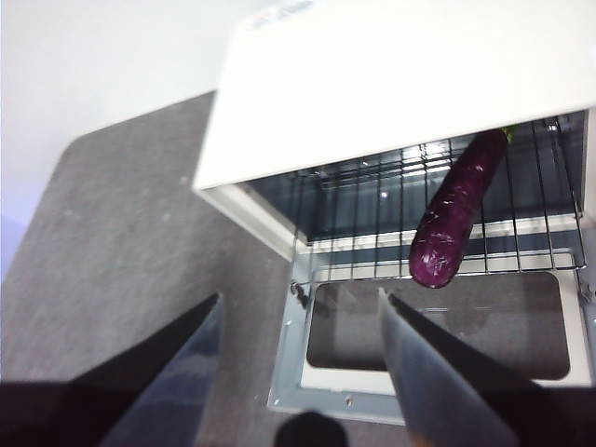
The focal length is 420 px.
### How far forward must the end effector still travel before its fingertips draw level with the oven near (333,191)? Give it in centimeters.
36.3 cm.

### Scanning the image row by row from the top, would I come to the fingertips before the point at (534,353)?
Yes.

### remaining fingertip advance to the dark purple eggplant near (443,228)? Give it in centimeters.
17.4 cm.

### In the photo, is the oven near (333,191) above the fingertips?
Yes.

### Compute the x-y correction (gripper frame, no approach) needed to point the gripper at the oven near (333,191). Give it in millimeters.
35 mm right; 74 mm down.

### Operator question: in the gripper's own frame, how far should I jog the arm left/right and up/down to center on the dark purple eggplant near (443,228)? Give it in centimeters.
10.4 cm right; 4.5 cm down.

